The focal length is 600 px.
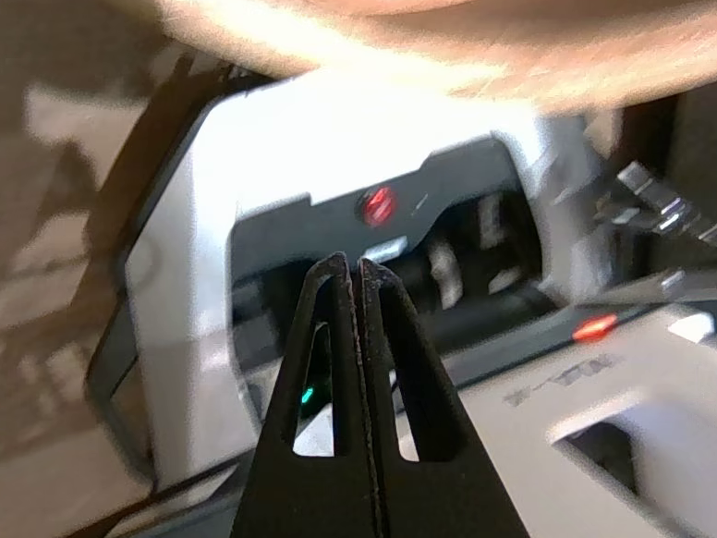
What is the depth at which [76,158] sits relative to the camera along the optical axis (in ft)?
2.23

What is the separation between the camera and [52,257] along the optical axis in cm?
71.0

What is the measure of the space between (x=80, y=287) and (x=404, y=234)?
0.43m

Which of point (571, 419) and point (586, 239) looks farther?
point (586, 239)

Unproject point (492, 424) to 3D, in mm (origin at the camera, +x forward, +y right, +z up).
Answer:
(307, 67, -79)

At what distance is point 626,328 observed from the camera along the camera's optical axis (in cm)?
36.3

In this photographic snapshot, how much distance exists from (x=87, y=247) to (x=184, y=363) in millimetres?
281

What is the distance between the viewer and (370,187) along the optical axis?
0.54 m

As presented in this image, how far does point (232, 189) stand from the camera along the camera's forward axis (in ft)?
1.61

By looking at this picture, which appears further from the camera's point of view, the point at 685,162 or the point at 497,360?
the point at 685,162

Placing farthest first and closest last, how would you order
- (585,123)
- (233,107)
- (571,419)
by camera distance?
(585,123)
(233,107)
(571,419)

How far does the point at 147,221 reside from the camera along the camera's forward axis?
482mm

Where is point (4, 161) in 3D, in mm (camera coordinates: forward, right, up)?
(650, -402, 123)

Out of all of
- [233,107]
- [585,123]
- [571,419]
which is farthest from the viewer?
[585,123]

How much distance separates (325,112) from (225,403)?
286mm

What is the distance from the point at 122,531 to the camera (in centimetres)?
29.2

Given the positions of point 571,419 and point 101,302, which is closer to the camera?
point 571,419

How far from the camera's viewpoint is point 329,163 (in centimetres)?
51.8

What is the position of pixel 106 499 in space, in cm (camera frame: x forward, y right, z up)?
(88.2, -39.0, -35.7)

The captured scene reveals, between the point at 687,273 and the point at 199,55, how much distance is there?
549 mm

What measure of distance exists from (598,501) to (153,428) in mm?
446

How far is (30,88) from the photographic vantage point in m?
0.64

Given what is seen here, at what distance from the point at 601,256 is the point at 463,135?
0.731 ft
